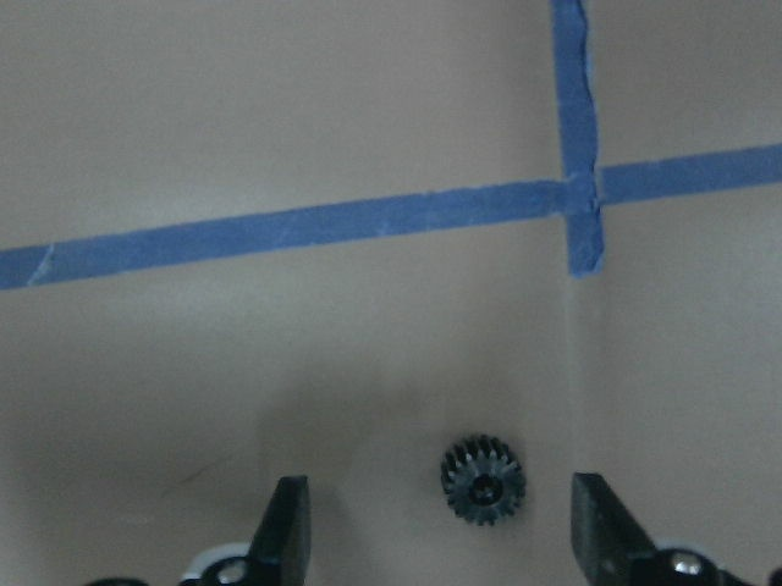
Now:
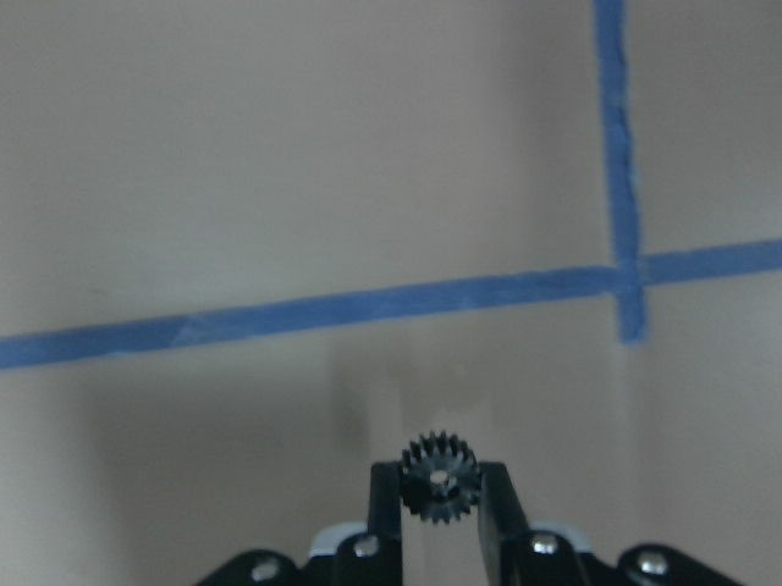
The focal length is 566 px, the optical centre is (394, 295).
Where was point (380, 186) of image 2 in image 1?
[273, 81]
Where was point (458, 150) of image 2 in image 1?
[369, 36]
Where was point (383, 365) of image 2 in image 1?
[287, 305]
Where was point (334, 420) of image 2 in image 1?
[231, 373]
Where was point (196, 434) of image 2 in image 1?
[65, 390]
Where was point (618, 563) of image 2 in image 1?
on the gripper
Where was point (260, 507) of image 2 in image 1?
[149, 477]
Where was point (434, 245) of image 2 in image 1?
[343, 157]
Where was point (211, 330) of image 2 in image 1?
[75, 264]
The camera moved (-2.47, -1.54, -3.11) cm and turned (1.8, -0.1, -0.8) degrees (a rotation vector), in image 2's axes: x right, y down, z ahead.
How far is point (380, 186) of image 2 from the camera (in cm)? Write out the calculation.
Same point in image 1: (273, 81)
Lens distortion: small
With the camera's turn undone = (273, 81) rotated by (-1.8, 0.1, 0.8) degrees = (278, 100)
Disparity in x = 278 - 380 = -102 px
Pixels from centre = 278 - 394 = -116 px
Depth = (focal length * move right - pixels from centre * move ahead) / disparity = (566 * (-2.47) - (-116) * (-3.11)) / (-102) = (-1398.02 - 360.76) / (-102) = -1758.78 / (-102) = 17.2 cm
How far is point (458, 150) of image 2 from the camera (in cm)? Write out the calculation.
Same point in image 1: (369, 36)
Lens distortion: small
With the camera's turn undone = (369, 36) rotated by (-1.8, 0.1, 0.8) degrees = (374, 57)
Disparity in y = 57 - 150 = -93 px
Pixels from centre = 57 - 295 = -238 px
Depth = (focal length * move down - pixels from centre * move ahead) / disparity = (566 * (-1.54) - (-238) * (-3.11)) / (-93) = (-871.64 - 740.18) / (-93) = -1611.82 / (-93) = 17.3 cm
